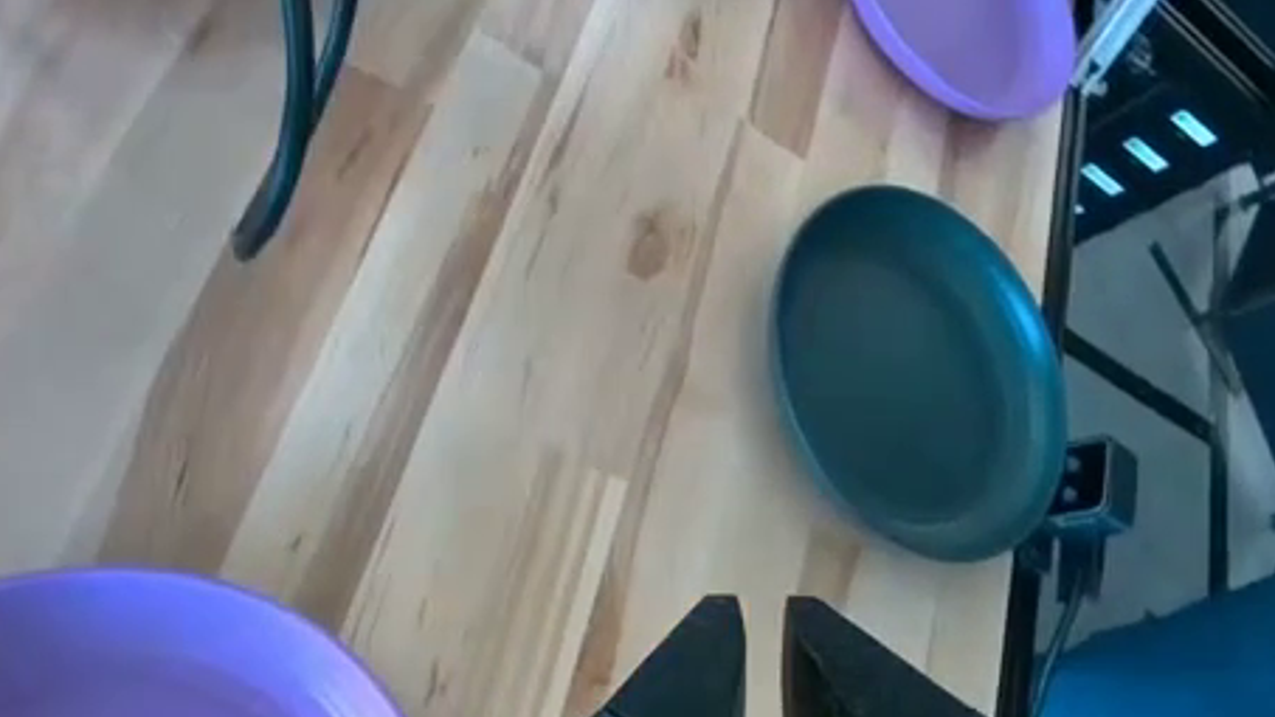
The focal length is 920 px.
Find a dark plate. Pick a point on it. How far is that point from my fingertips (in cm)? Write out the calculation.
Where the fingertips would meet: at (774, 639), depth ~ 11.0 cm
Dark plate: at (913, 347), depth ~ 48.9 cm
Ahead = object depth - fingertip depth = 48.9 - 11.0 = 37.9 cm
Right of the fingertips ~ 11.0 cm
Down from the fingertips ~ -9.1 cm
Straight-line distance = sqrt(ahead**2 + right**2 + down**2) = sqrt(37.9**2 + 11.0**2 + (-9.1)**2) = 40.5 cm
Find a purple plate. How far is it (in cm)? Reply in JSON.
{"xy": [74, 693], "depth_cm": 27.3}
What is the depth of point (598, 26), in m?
0.43
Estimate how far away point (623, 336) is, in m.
0.41
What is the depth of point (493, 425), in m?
0.36
